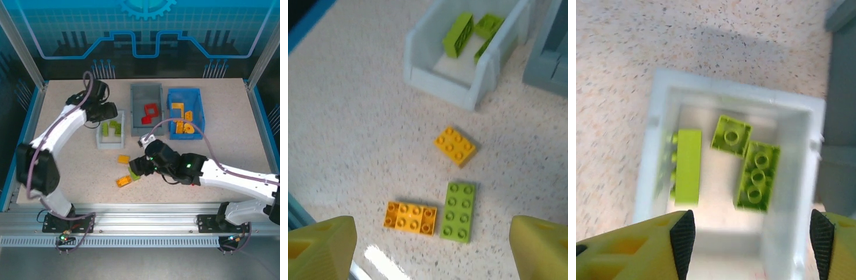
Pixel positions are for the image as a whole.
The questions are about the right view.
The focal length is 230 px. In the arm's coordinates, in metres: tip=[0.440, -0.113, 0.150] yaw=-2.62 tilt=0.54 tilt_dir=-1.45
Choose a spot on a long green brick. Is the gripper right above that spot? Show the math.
Long green brick: pixel (688, 166)
Where the gripper would land: (722, 176)
Offset right in the image ≈ -0.031 m
Offset up in the image ≈ 0.013 m
Image right, in the arm's axes = (cos(yaw), sin(yaw)) = (cos(-2.62), sin(-2.62)) = (-0.867, -0.498)
Image up, in the arm's axes = (-sin(yaw), cos(yaw)) = (0.498, -0.867)
Move = offset right * image right + offset up * image up = -0.031 * (-0.867, -0.498) + 0.013 * (0.498, -0.867) = (0.033, 0.004) m
Target = tip + move = (0.440, -0.113) + (0.033, 0.004) = (0.473, -0.109) m
Length of the move = sqrt(0.033^2 + 0.004^2) = 0.033 m
Lined up (within 0.02 m)? 0.033 >= 0.02, so no
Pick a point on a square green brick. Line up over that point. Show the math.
Square green brick: pixel (731, 135)
Where the gripper would land: (722, 176)
Offset right in the image ≈ 0.006 m
Offset up in the image ≈ 0.040 m
Image right, in the arm's axes = (cos(yaw), sin(yaw)) = (cos(-2.62), sin(-2.62)) = (-0.867, -0.498)
Image up, in the arm's axes = (-sin(yaw), cos(yaw)) = (0.498, -0.867)
Move = offset right * image right + offset up * image up = 0.006 * (-0.867, -0.498) + 0.040 * (0.498, -0.867) = (0.015, -0.038) m
Target = tip + move = (0.440, -0.113) + (0.015, -0.038) = (0.455, -0.151) m
Length of the move = sqrt(0.015^2 + (-0.038)^2) = 0.041 m
Lined up already (within 0.02 m)? 0.041 >= 0.02, so no
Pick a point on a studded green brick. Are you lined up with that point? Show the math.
Studded green brick: pixel (757, 175)
Where the gripper would land: (722, 176)
Offset right in the image ≈ 0.031 m
Offset up in the image ≈ 0.003 m
Image right, in the arm's axes = (cos(yaw), sin(yaw)) = (cos(-2.62), sin(-2.62)) = (-0.867, -0.498)
Image up, in the arm's axes = (-sin(yaw), cos(yaw)) = (0.498, -0.867)
Move = offset right * image right + offset up * image up = 0.031 * (-0.867, -0.498) + 0.003 * (0.498, -0.867) = (-0.025, -0.018) m
Target = tip + move = (0.440, -0.113) + (-0.025, -0.018) = (0.415, -0.131) m
Length of the move = sqrt((-0.025)^2 + (-0.018)^2) = 0.031 m
Lined up (within 0.02 m)? 0.031 >= 0.02, so no
